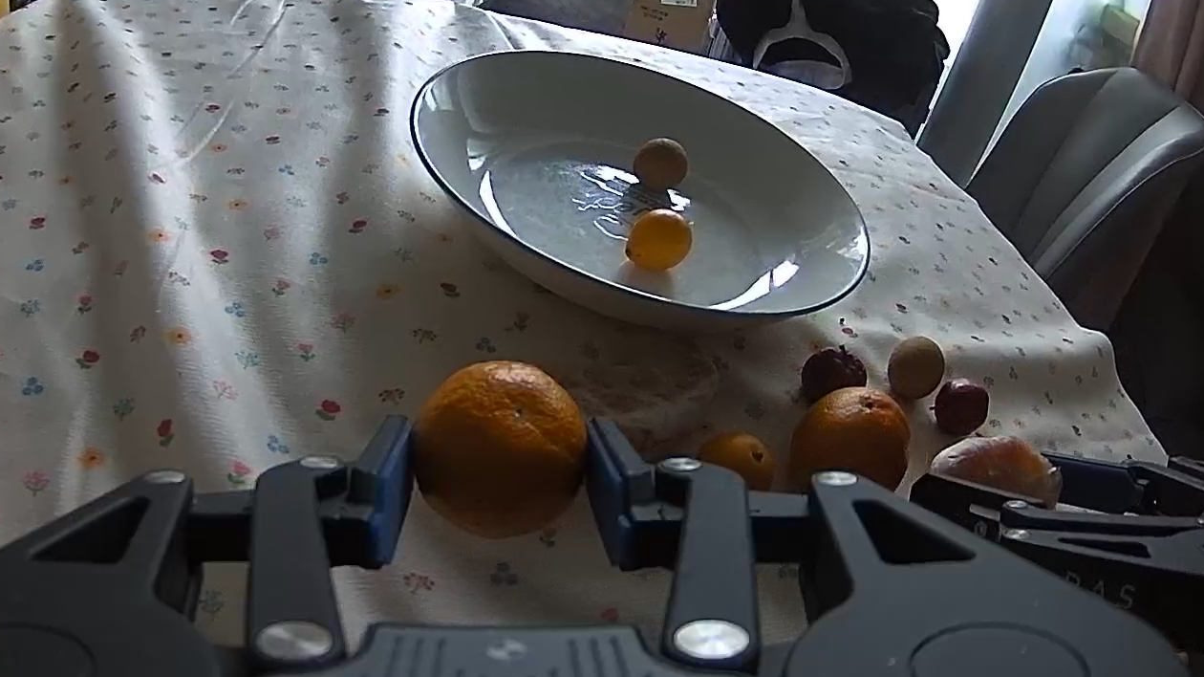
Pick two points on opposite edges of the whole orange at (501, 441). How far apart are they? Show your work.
Actual span ~ 3.4 cm
Edges: (501, 360), (501, 537)
Span in pixels = 537 - 360 = 177 px
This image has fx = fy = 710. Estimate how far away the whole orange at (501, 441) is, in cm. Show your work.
Depth = focal length * actual span / span in pixels = 710 * 3.4 / 177 = 13.6 cm
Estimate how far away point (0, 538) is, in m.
0.14
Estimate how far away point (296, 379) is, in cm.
20.9
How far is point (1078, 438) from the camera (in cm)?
26.0
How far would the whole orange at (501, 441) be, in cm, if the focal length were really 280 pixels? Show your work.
Depth = focal length * actual span / span in pixels = 280 * 3.4 / 177 = 5.4 cm
